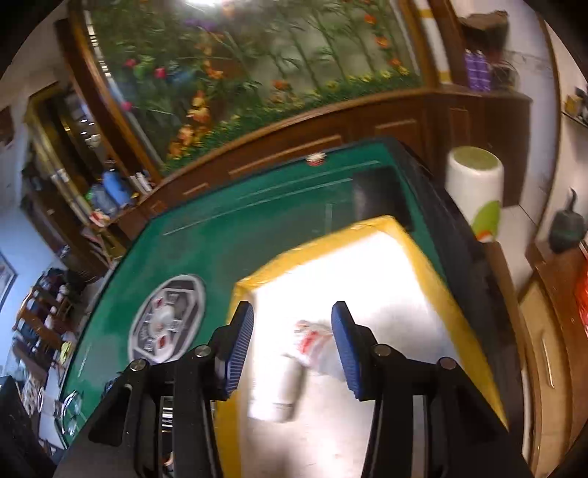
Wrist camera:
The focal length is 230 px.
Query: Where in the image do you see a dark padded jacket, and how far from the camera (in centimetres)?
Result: not in view
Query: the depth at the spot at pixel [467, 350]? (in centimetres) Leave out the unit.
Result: 10.3
